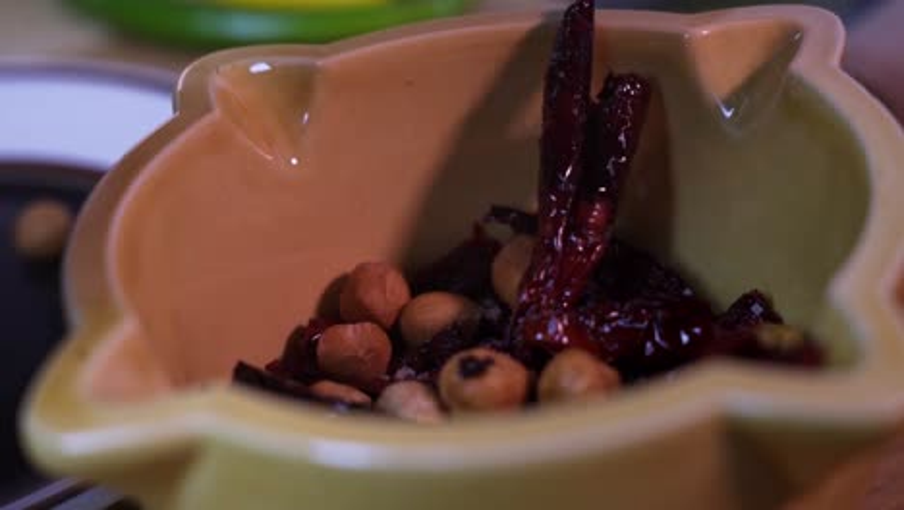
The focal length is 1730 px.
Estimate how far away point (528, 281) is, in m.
0.30
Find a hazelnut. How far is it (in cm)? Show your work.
Pixel: (483, 381)
Edges: (439, 381), (528, 383)
Apparent span = √((528 - 439)² + (383 - 381)²) = 89 px
Physical span ≈ 1.4 cm
Distance = focal length × physical span / apparent span = 1730 × 1.4 / 89 = 27.2 cm
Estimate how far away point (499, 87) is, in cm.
32.1
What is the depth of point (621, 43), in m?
0.32
